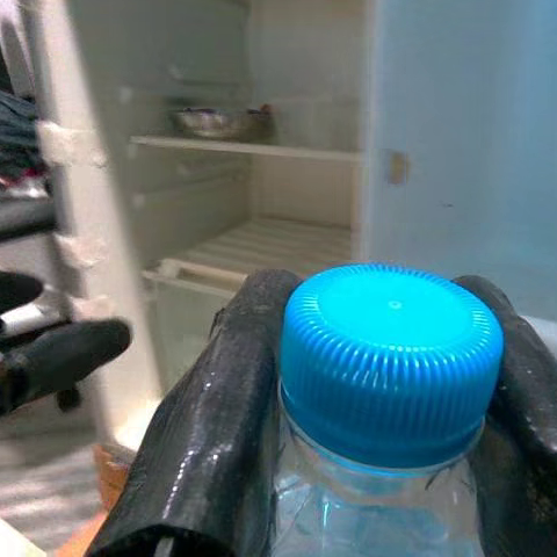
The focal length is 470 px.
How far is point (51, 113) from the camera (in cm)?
50.7
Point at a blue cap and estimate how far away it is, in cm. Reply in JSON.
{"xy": [392, 348], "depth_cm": 5.9}
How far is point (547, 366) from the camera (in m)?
0.066
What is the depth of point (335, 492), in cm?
6.6
